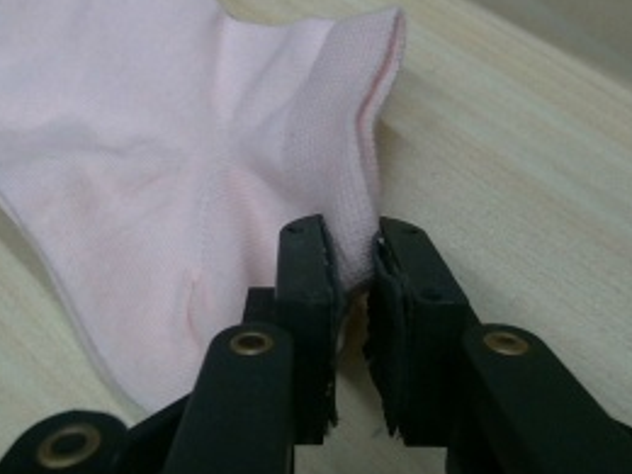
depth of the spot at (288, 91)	11.3 cm
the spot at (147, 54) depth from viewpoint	13.1 cm
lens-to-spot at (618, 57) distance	13.5 cm
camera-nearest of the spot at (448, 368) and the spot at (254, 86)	The spot at (448, 368)
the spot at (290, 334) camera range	7.2 cm
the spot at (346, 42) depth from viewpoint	10.4 cm
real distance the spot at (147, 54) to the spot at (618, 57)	11.9 cm
